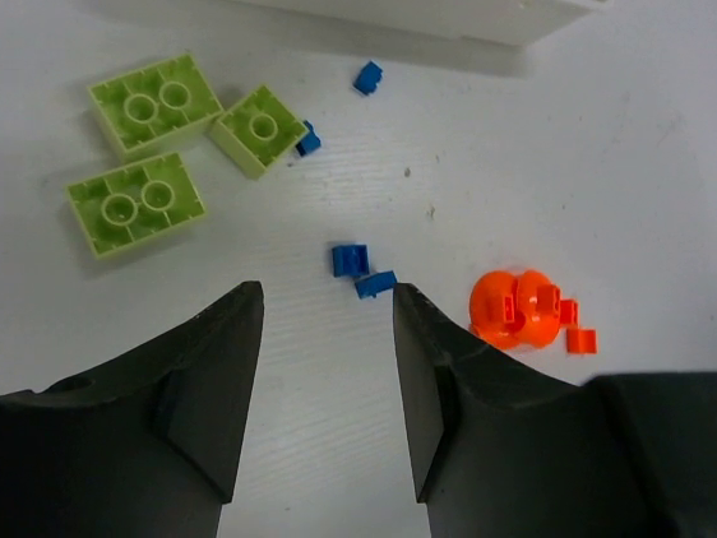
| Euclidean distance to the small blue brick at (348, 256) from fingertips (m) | 0.107 |
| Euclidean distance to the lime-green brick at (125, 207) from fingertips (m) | 0.108 |
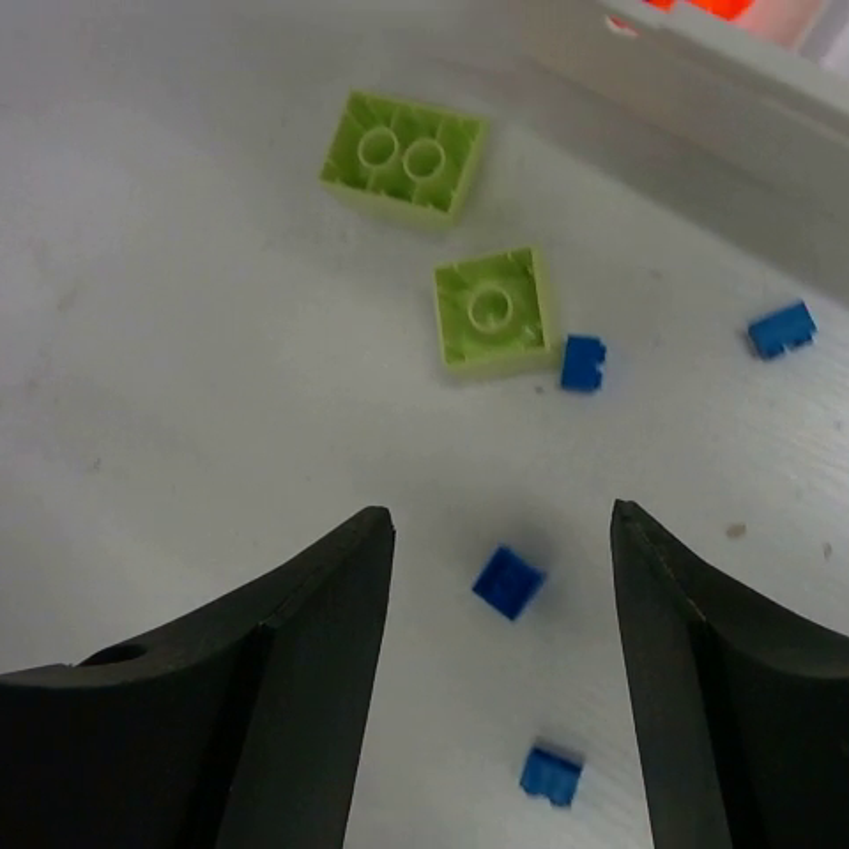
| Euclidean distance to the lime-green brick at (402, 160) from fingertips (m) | 0.124 |
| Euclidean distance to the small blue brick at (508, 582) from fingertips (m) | 0.060 |
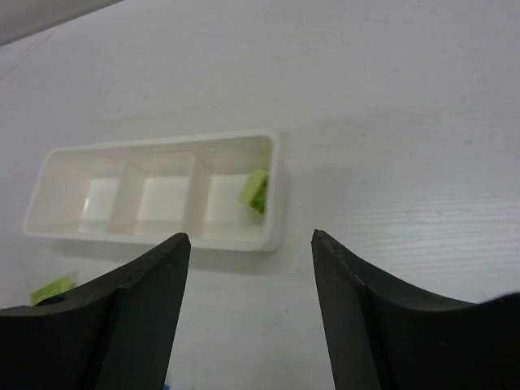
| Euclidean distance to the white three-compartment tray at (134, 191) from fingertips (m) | 0.237 |
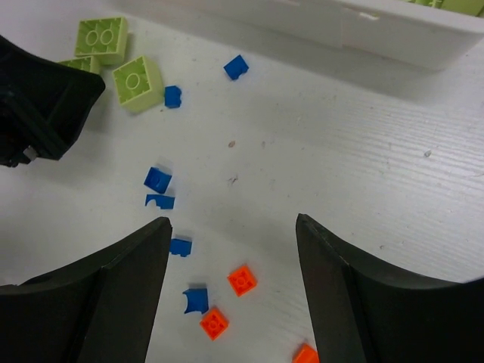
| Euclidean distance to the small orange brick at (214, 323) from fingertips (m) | 0.109 |
